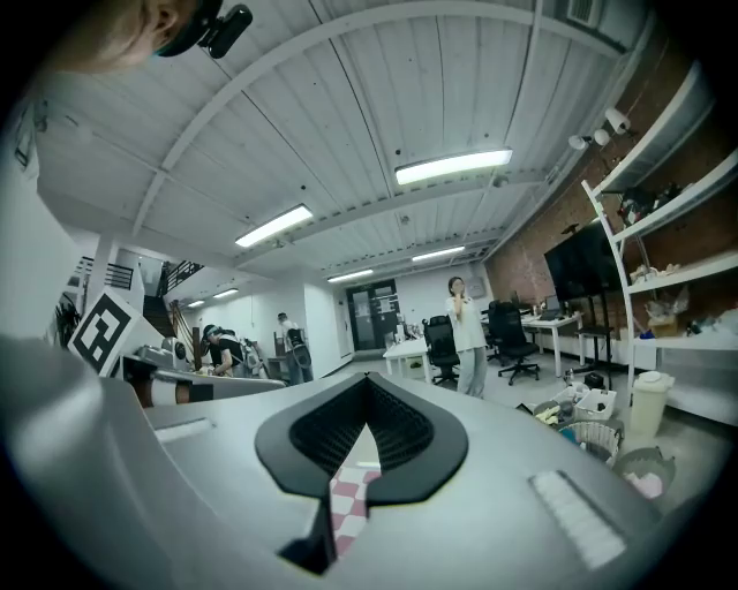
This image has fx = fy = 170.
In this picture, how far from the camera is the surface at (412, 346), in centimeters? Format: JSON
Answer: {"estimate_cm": 266}
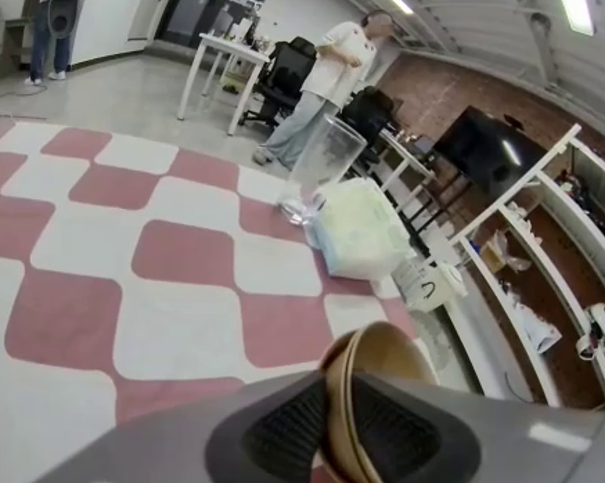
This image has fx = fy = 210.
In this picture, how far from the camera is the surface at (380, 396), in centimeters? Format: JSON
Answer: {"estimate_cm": 7}
